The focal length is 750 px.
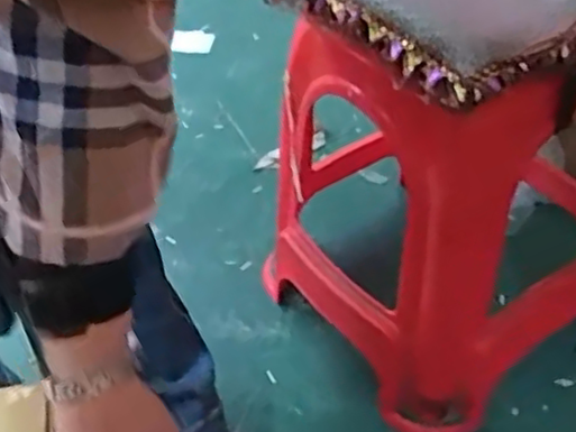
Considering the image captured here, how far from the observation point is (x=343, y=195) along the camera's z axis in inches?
48.97

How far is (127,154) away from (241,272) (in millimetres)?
713

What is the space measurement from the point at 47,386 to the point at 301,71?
1.602 feet

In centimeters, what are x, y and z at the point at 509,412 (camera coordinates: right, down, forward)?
(26.8, 23.7, 90.0)

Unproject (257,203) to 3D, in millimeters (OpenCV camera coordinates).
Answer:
(-48, -20, 1189)

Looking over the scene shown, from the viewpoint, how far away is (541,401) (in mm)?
907

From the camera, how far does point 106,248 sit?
0.385 meters

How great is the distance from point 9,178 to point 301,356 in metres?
0.647

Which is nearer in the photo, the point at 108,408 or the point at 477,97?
the point at 108,408

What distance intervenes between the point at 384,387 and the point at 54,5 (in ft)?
2.241

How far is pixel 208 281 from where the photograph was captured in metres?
1.075

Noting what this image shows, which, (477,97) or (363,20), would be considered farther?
(363,20)

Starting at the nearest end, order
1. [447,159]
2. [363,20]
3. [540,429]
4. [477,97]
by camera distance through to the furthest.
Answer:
[477,97] < [363,20] < [447,159] < [540,429]

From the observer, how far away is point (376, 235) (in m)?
1.182

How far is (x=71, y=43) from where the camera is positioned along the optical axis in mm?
336

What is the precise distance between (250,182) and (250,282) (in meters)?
0.214

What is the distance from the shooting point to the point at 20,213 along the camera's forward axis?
0.379 m

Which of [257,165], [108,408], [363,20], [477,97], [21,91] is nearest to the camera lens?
[21,91]

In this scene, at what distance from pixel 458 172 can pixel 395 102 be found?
3.83 inches

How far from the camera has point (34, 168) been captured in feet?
1.196

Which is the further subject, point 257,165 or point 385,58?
point 257,165

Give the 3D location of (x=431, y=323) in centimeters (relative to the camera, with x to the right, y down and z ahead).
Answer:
(15.0, 11.2, 77.5)

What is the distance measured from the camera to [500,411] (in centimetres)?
90.1
